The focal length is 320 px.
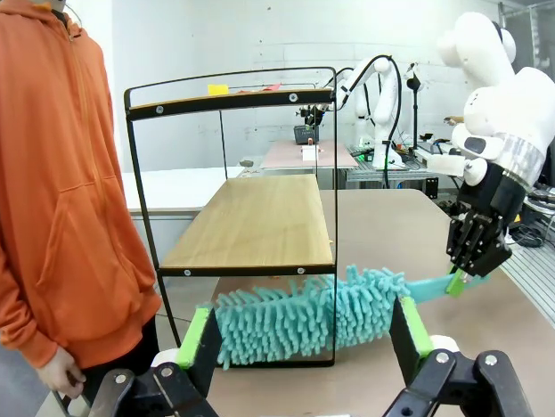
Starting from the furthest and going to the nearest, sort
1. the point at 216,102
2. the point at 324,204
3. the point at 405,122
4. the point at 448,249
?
the point at 405,122 > the point at 324,204 > the point at 448,249 > the point at 216,102

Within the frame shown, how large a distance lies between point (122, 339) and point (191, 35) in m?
3.449

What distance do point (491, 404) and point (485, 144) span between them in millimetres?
372

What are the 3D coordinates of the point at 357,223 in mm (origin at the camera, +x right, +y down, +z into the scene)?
(215, 38, 842)

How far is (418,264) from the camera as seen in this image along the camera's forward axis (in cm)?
61.4

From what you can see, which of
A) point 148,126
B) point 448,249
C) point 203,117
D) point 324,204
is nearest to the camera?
point 448,249

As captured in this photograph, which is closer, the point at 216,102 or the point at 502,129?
the point at 216,102

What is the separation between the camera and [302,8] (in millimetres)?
3096

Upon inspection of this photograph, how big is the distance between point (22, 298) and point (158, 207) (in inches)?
29.80

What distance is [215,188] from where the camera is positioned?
1282 millimetres

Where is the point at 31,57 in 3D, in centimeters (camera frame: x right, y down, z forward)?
(-34.5, -21.7, 32.1)

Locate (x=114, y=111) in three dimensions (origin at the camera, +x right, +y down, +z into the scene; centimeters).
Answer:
(-98.8, -59.4, 172.7)

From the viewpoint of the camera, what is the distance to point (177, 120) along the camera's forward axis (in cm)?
281.1

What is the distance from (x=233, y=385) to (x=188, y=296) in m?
1.761

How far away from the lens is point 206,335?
0.395 ft

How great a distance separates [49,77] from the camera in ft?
1.179

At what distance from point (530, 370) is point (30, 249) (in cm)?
71.8

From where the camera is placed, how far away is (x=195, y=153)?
10.907ft

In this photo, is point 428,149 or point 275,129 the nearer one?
point 428,149

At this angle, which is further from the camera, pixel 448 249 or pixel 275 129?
pixel 275 129

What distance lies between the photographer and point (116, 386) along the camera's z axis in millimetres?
83

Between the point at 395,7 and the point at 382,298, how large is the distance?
3784mm

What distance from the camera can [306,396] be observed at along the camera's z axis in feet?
1.125
